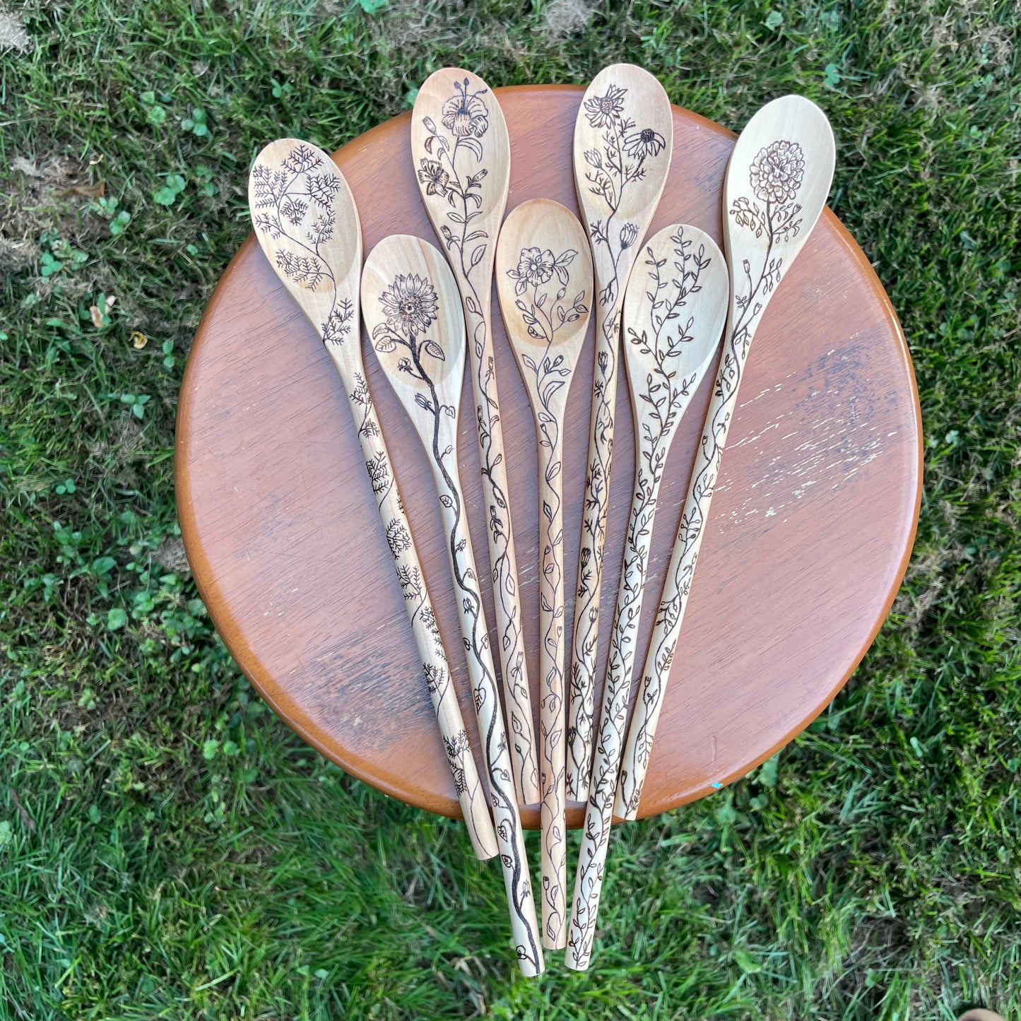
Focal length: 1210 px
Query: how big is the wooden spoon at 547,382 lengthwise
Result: Around 32.8 cm long.
